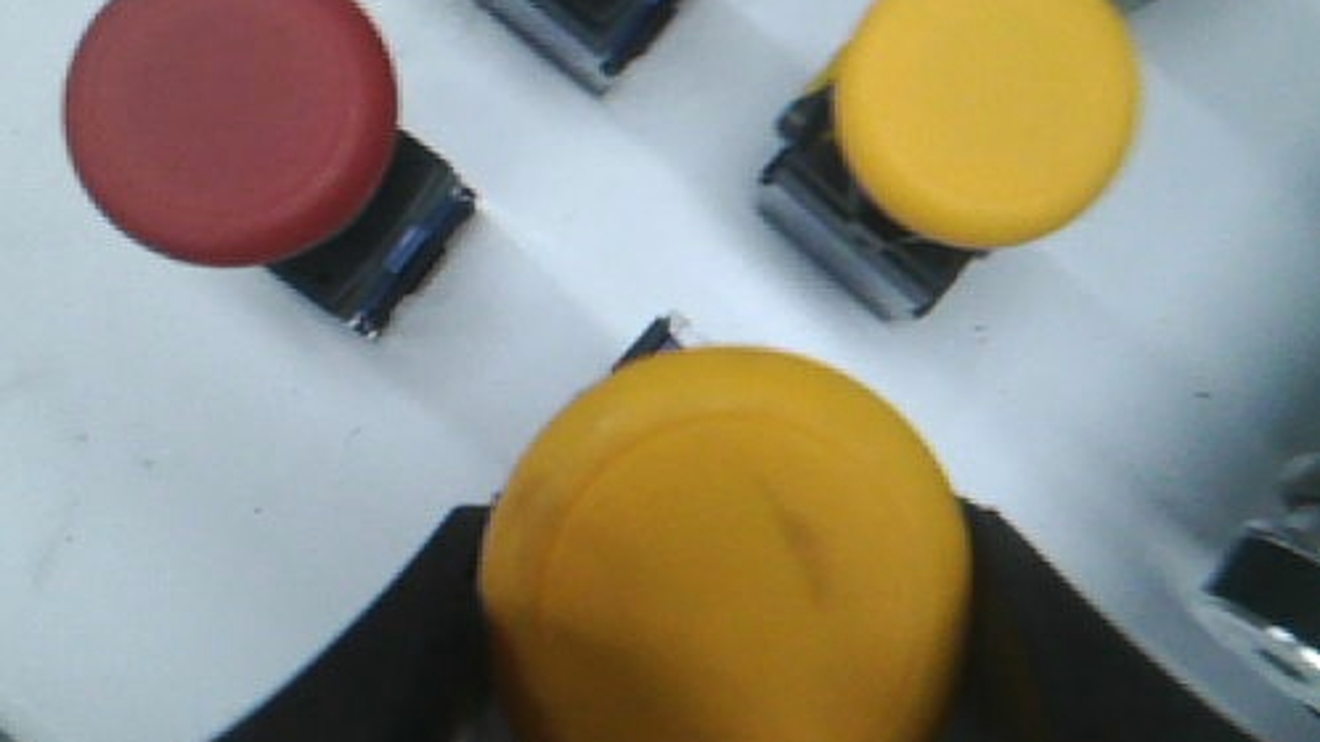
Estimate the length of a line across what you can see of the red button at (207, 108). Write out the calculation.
Real size ≈ 3.7 cm
Edges: (64, 108), (396, 108)
Apparent size = 396 - 64 = 332 px
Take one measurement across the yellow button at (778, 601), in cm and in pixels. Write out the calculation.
Real size ≈ 4.0 cm
Edges: (486, 601), (966, 601)
Apparent size = 966 - 486 = 480 px
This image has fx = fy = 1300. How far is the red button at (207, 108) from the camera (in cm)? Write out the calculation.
Depth = focal length * real size / apparent size = 1300 * 3.7 / 332 = 14.5 cm
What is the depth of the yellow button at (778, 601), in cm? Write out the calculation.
Depth = focal length * real size / apparent size = 1300 * 4.0 / 480 = 10.8 cm
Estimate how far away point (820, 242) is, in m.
0.218
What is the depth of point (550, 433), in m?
0.111
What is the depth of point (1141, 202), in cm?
23.9
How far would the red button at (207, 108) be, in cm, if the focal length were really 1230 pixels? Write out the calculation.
Depth = focal length * real size / apparent size = 1230 * 3.7 / 332 = 13.7 cm
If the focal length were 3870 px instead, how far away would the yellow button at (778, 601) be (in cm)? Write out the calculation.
Depth = focal length * real size / apparent size = 3870 * 4.0 / 480 = 32.2 cm
